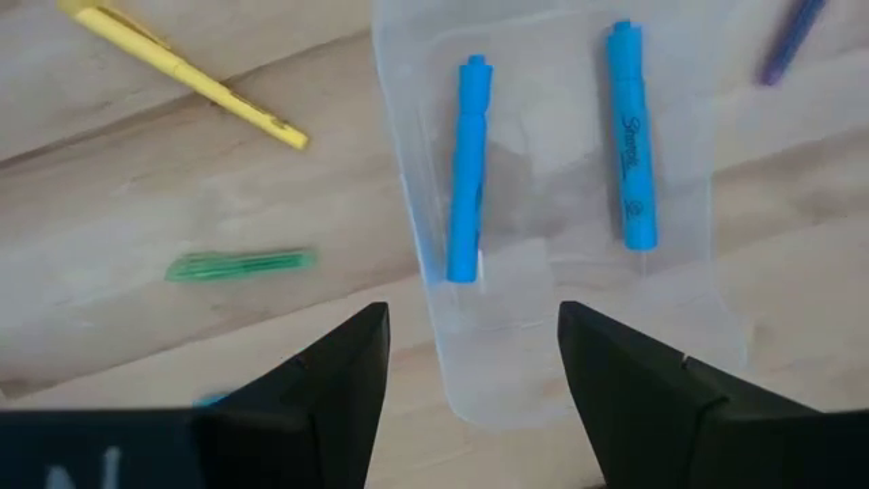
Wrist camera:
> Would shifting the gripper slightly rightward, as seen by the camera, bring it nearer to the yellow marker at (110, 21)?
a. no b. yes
a
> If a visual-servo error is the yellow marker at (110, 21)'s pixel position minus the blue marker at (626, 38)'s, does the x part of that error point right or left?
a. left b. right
a
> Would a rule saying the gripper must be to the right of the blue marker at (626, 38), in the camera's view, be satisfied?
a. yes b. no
b
